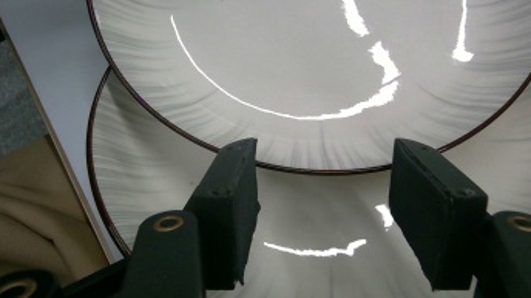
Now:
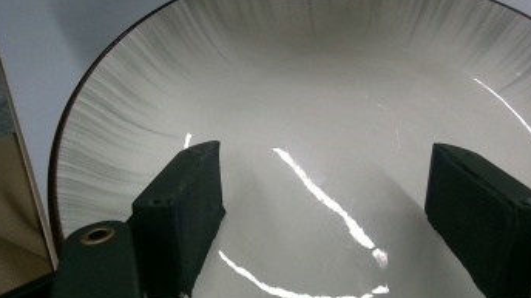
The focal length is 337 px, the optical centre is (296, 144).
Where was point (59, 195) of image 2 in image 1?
[99, 182]
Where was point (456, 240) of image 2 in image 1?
on the gripper
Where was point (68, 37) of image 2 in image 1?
[78, 39]
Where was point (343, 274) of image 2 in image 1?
[329, 225]
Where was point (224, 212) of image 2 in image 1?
on the gripper
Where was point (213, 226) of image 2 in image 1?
on the gripper
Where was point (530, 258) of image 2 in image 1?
on the gripper
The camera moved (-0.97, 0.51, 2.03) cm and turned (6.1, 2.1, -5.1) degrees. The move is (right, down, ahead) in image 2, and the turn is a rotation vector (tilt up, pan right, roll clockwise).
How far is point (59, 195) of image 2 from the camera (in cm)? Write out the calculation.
Same point in image 1: (99, 182)
Lens distortion: small
Corrected for the turn = (99, 182) rotated by (-6.1, -2.1, 5.1) degrees = (75, 201)
Shift in x = 75 - 59 = 16 px
Pixels from centre = 75 - 296 = -221 px
Depth = (focal length * move right - pixels from centre * move ahead) / shift = (337 * (-0.97) - (-221) * 2.03) / 16 = (-326.89 - (-448.63)) / 16 = 121.74 / 16 = 7.6 cm
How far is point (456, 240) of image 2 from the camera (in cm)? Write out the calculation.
Same point in image 1: it moves with the camera, so can't triangulate
Depth ~ 8.0 cm
